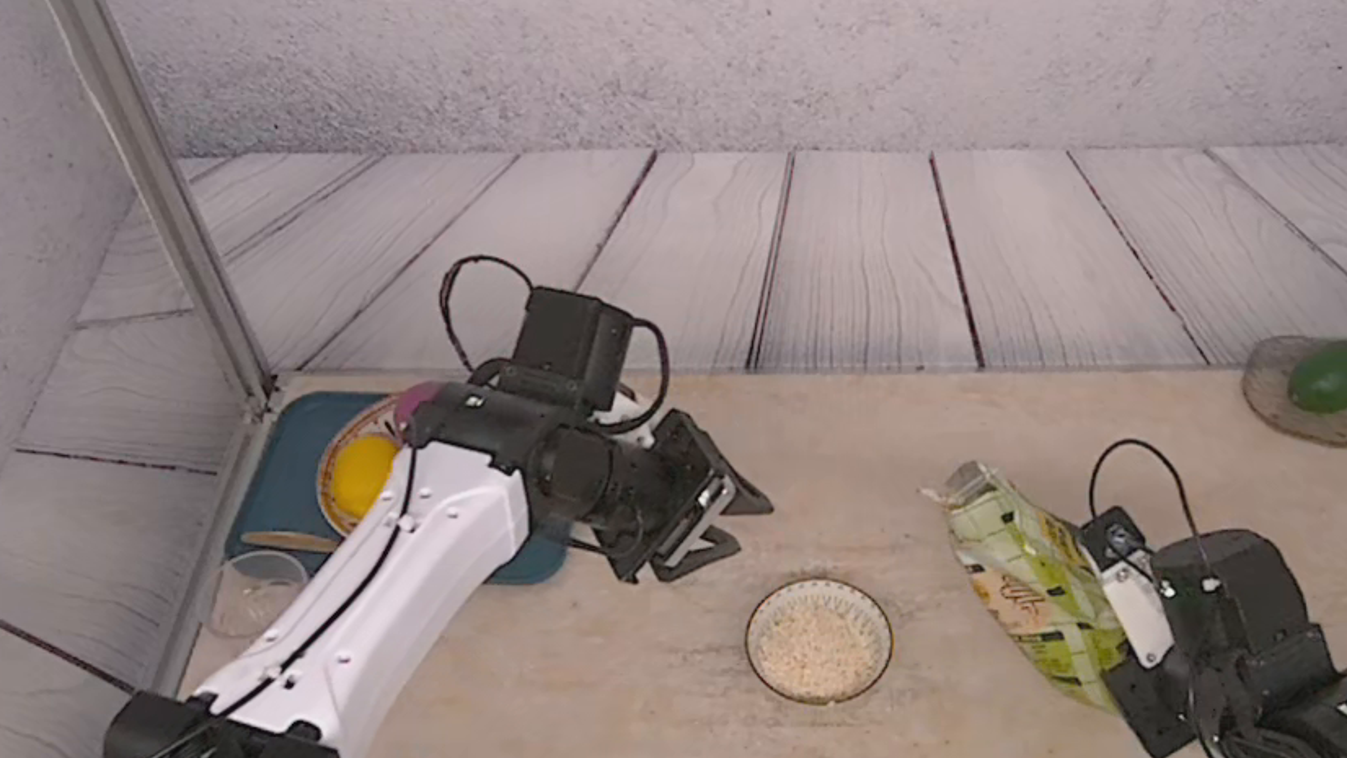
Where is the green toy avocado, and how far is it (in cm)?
(1328, 377), 117.1 cm
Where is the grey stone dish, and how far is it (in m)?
(1266, 374), 1.220 m
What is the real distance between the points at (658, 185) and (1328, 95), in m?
0.58
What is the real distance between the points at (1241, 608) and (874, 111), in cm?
58.9
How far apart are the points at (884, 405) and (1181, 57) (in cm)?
41.6
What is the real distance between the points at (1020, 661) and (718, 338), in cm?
48.2
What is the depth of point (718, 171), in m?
1.09
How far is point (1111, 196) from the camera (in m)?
1.11
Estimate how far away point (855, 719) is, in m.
0.99
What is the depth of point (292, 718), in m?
0.49
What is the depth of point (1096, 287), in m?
1.19
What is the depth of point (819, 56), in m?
1.01
